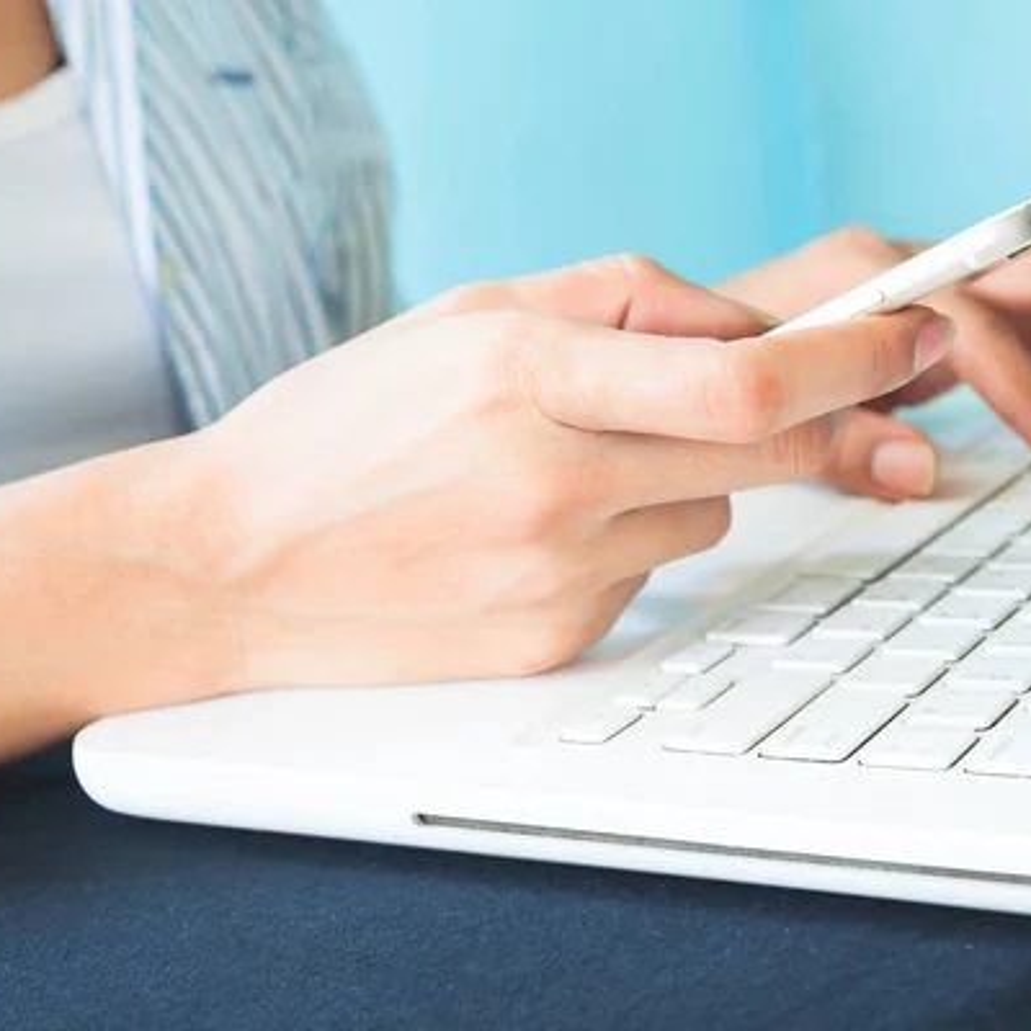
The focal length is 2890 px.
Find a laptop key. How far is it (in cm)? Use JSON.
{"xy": [746, 715], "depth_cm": 53.9}
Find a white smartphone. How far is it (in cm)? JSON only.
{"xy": [973, 251], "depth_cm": 53.4}
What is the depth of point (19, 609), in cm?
61.8
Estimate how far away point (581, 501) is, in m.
0.583
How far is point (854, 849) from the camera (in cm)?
49.0
